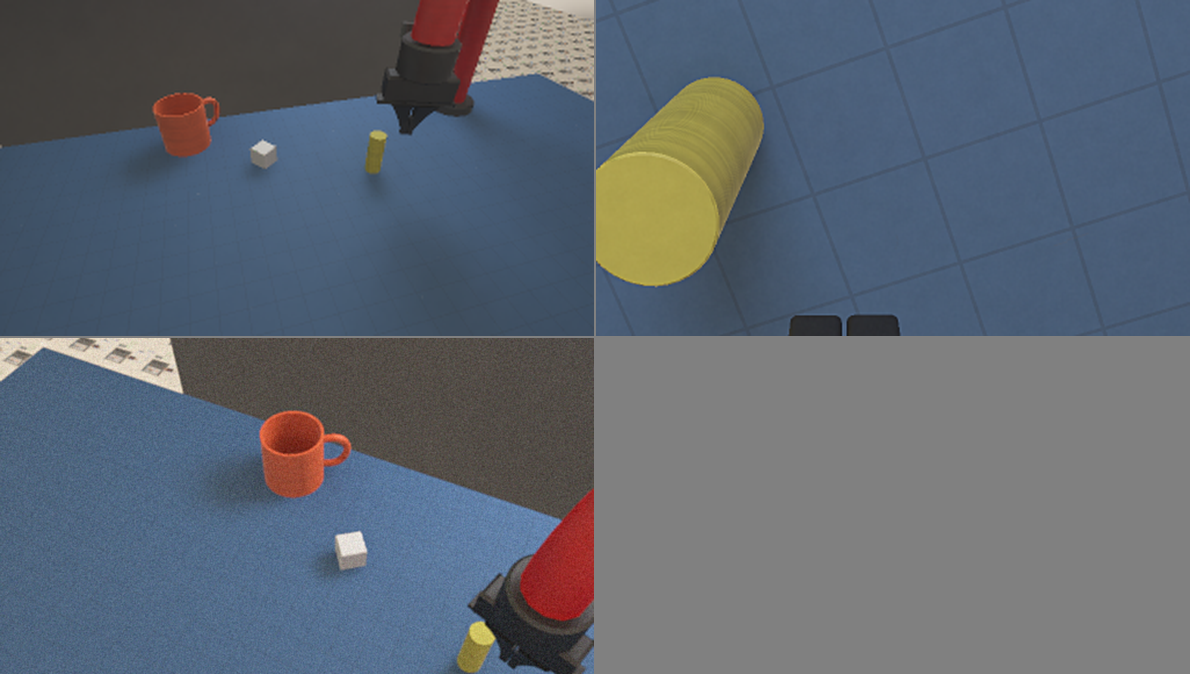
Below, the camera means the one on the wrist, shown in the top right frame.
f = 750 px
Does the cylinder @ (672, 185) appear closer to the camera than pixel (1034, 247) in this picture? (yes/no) yes
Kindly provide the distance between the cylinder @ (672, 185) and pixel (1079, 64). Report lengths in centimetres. 11.6 centimetres
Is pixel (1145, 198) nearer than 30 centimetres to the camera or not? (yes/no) yes
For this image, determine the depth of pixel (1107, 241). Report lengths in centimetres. 21.6 centimetres
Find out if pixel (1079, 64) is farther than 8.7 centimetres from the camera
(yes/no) yes
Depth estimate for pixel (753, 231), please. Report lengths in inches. 8.3 inches
